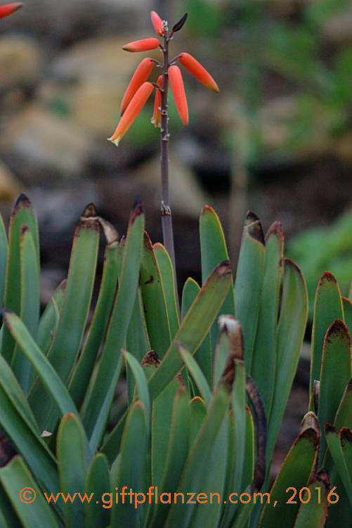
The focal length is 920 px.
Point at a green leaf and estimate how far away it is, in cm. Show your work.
Position in the image: (114, 333)
Edge pixels: (91, 445), (140, 204)
Size in the image = √((140 − 91)² + (445 − 204)²) = 246 px
Physical size ≈ 16.1 cm
Distance = focal length × physical size ÷ size in the image = 920 × 16.1 ÷ 246 = 60.2 cm
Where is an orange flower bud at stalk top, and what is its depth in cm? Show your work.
Position in the image: (132, 111)
Edge pixels: (113, 142), (150, 82)
Size in the image = √((150 − 113)² + (142 − 82)²) = 70 px
Physical size ≈ 5.0 cm
Distance = focal length × physical size ÷ size in the image = 920 × 5.0 ÷ 70 = 65.7 cm
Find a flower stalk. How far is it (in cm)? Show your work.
Position in the image: (161, 108)
Edge pixels: (153, 11), (178, 313)
Size in the image = √((178 − 153)² + (313 − 11)²) = 303 px
Physical size ≈ 21.4 cm
Distance = focal length × physical size ÷ size in the image = 920 × 21.4 ÷ 303 = 65.0 cm
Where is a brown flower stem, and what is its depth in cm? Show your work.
Position in the image: (164, 169)
Edge pixels: (166, 32), (179, 313)
Size in the image = √((179 − 166)² + (313 − 32)²) = 281 px
Physical size ≈ 19.9 cm
Distance = focal length × physical size ÷ size in the image = 920 × 19.9 ÷ 281 = 65.2 cm
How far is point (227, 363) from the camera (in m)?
0.528
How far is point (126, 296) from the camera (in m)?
0.595
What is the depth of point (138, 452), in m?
0.547
